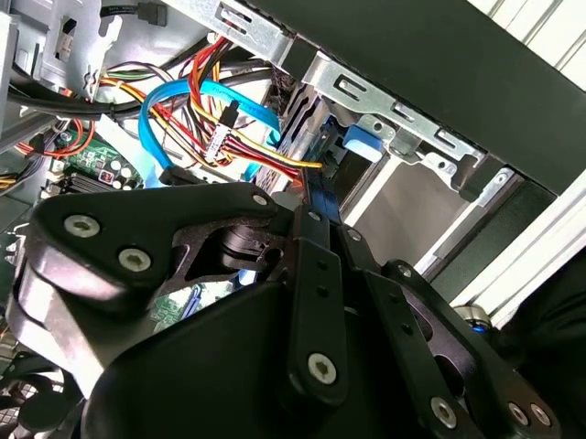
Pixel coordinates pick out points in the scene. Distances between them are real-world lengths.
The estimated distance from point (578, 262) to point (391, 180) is 30.2 centimeters.
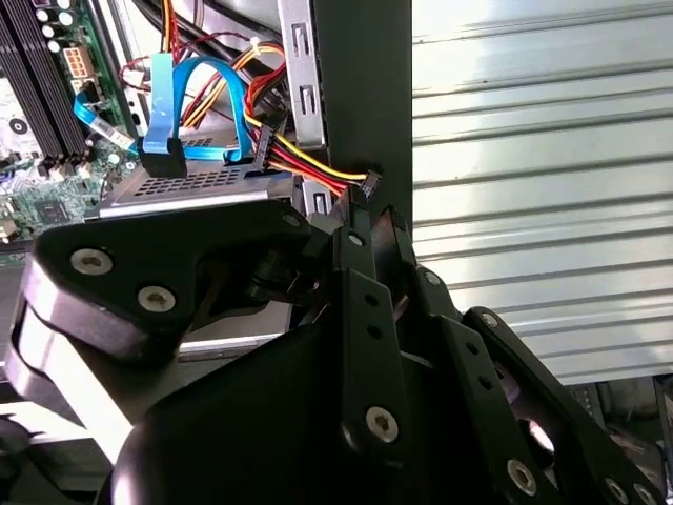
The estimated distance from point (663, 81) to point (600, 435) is 37.0 centimeters.
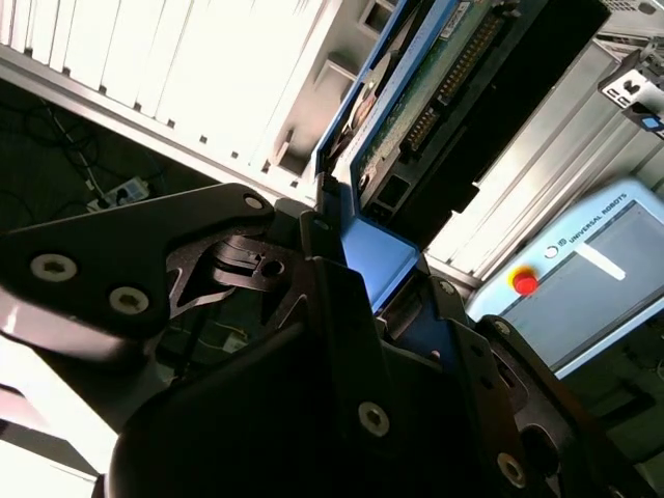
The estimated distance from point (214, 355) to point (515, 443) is 182.6 centimeters.
